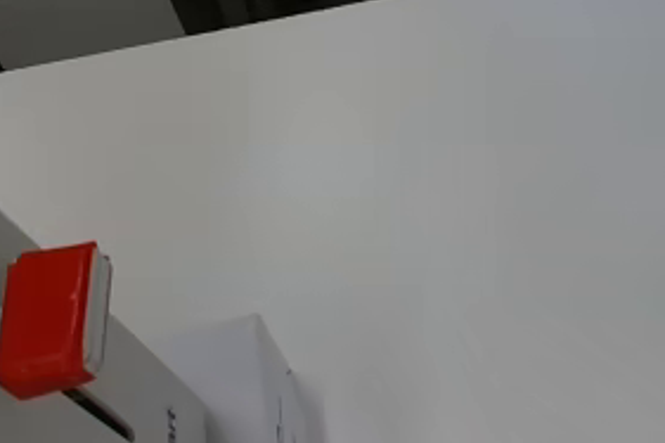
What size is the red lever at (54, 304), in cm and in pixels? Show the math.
Physical span ≈ 3.3 cm
Edge pixels: (46, 394), (60, 248)
Apparent span = √((60 - 46)² + (394 - 248)²) = 147 px
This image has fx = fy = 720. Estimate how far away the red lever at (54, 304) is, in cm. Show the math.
Depth = focal length · physical span / apparent span = 720 · 3.3 / 147 = 16.2 cm
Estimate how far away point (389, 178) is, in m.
0.417
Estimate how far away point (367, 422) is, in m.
0.338
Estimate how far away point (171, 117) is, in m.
0.500
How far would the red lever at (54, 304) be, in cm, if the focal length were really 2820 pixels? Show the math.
Depth = focal length · physical span / apparent span = 2820 · 3.3 / 147 = 63.3 cm
